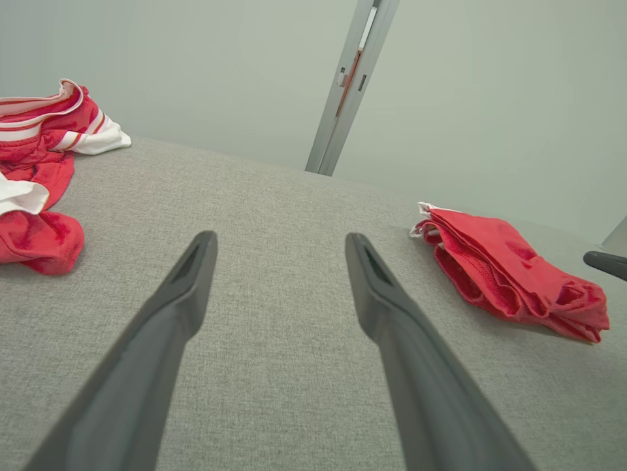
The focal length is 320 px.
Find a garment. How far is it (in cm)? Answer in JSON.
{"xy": [505, 268], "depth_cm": 27.0}
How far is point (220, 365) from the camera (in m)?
0.20
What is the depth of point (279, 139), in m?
0.78
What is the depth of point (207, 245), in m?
0.10
